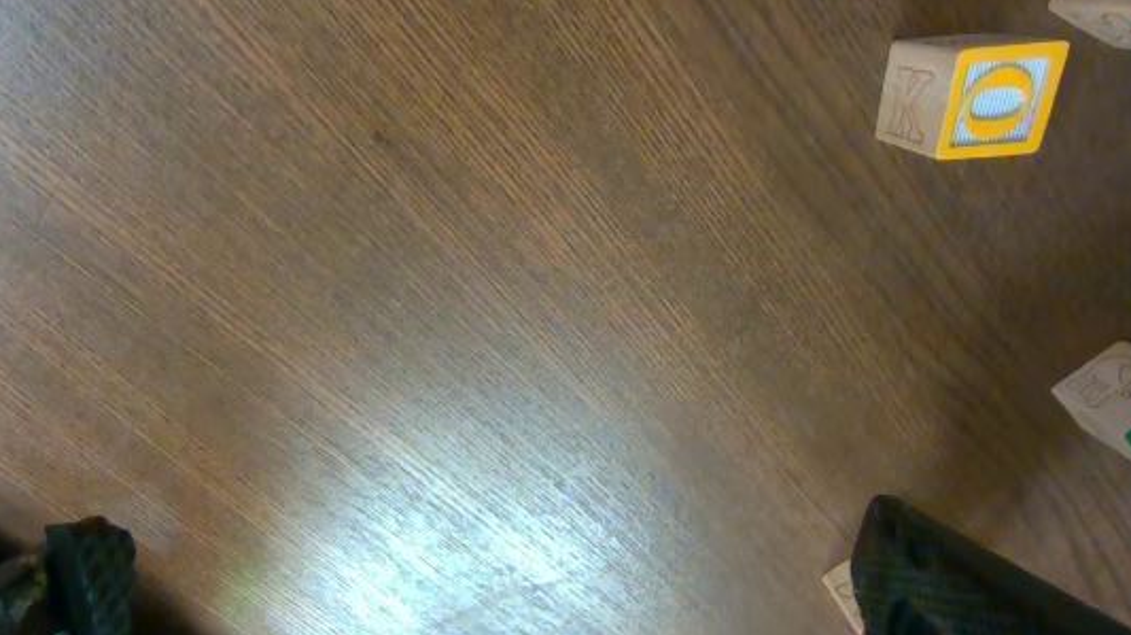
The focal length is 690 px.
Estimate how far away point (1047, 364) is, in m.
0.263
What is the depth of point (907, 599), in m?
0.077
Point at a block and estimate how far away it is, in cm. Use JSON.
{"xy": [968, 88], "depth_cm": 18.7}
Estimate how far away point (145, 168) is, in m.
0.217
